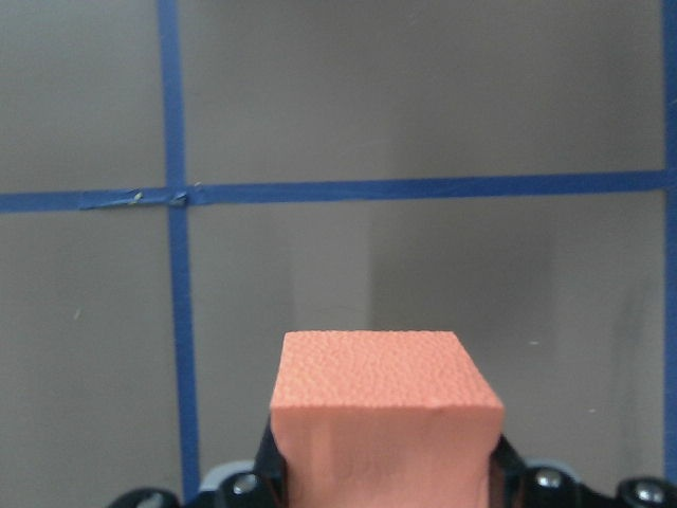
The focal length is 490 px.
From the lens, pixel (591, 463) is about 24 centimetres away.
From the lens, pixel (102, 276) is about 25 centimetres away.
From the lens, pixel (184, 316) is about 25 centimetres away.
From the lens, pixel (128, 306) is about 25 centimetres away.
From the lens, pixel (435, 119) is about 24 centimetres away.
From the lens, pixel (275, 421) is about 12 centimetres away.
